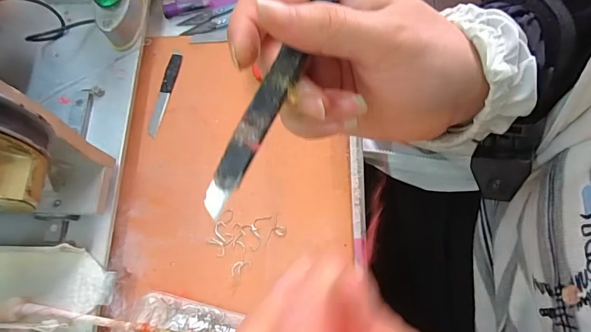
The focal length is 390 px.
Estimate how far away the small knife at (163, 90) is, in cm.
33.4
